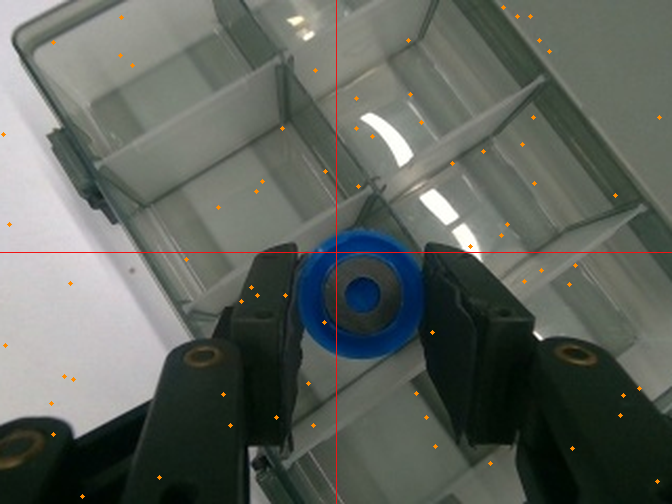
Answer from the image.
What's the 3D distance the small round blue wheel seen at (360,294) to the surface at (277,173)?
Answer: 9.2 centimeters
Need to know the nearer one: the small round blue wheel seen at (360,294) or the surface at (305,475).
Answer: The small round blue wheel seen at (360,294)
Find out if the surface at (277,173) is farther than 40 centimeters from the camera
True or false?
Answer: False
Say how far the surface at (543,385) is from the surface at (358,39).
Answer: 12.7 centimeters
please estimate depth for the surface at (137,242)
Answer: 12.6 centimeters
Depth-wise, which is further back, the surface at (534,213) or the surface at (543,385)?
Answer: The surface at (534,213)
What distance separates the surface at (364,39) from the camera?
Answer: 15.5 centimeters
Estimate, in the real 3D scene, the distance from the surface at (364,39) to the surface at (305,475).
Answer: 14.9 centimeters
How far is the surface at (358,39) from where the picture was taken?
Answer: 15.2 centimeters
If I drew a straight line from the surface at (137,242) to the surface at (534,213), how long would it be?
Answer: 14.2 centimeters
